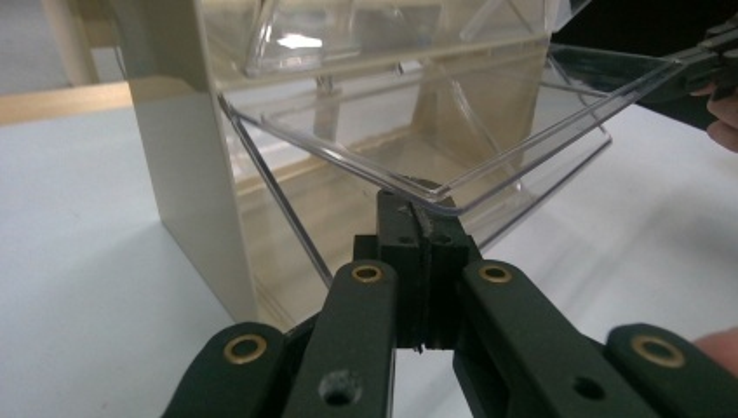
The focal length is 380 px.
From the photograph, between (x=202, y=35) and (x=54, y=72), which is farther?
(x=54, y=72)

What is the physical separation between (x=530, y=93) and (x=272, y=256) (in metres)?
0.23

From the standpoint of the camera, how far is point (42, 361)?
17.2cm

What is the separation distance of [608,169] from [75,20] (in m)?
1.59

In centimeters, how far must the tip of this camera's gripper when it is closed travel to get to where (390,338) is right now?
5.7

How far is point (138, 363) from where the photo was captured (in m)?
0.18

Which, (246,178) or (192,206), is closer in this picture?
(192,206)

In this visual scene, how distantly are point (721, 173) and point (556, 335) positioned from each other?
569 mm

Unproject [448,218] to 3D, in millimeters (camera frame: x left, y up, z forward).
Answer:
(-20, -3, 94)

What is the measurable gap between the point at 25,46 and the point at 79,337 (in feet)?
8.55

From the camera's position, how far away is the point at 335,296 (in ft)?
0.22

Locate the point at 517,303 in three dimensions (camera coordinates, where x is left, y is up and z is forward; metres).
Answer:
(-0.026, -0.017, 0.065)

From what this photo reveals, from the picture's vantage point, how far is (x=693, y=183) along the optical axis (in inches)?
16.53

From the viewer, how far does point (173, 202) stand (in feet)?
0.69

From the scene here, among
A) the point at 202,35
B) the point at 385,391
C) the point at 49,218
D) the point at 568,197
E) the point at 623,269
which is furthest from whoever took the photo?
the point at 568,197

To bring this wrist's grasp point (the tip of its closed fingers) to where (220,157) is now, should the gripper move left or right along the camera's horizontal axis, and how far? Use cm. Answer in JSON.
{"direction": "left", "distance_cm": 6.5}

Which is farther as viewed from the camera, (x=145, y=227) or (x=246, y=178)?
(x=246, y=178)

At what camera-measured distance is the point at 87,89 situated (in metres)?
0.40

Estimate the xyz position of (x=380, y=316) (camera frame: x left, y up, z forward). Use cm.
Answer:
(-0.2, -1.8, 6.3)

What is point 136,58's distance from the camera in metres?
0.17

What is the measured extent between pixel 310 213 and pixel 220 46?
16.3 centimetres

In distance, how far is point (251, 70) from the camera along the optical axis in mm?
129

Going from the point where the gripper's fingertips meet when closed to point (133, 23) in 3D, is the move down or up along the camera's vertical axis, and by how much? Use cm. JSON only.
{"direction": "up", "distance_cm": 8.3}

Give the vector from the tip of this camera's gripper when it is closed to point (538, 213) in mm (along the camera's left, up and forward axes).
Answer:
(-139, 2, 215)

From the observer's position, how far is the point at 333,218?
0.28 meters

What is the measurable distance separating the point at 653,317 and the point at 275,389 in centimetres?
29.3

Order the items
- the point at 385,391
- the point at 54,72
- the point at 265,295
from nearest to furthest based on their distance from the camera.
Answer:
the point at 385,391 < the point at 265,295 < the point at 54,72
